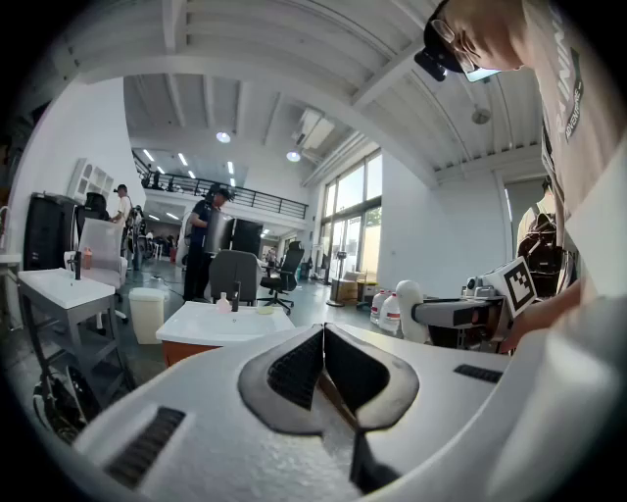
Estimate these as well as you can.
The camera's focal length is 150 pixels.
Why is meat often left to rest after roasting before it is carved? Resting helps the meat hold on to its juices when it is cut.
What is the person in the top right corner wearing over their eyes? The person is wearing glasses.
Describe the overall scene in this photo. A fisheye view shows a bright, high-ceilinged indoor workspace with white walls, tall windows and an upper level with a railing. Several people are around the room, along with office chairs and small white-topped tables. Dark gripper jaws on a pale body fill the foreground.
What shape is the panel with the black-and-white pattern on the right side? Roughly square
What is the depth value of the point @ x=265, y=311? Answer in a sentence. In this image, the depth of the point @ x=265, y=311 is roughly 0.84 metres.
